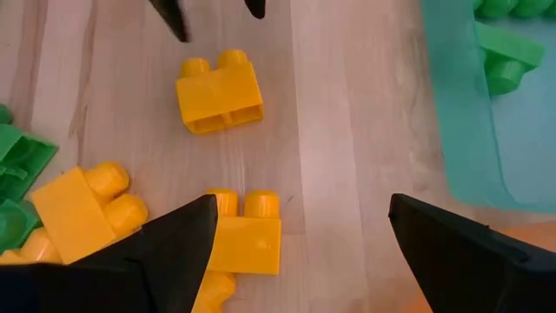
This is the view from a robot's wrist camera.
Distance between the surface at (199,118) and the surface at (509,56) please
Answer: Approx. 25.5 centimetres.
depth of the surface at (357,87)
Answer: Approx. 25.6 centimetres.
What's the camera depth reading for the surface at (389,178)?
Answer: Approx. 23.9 centimetres.
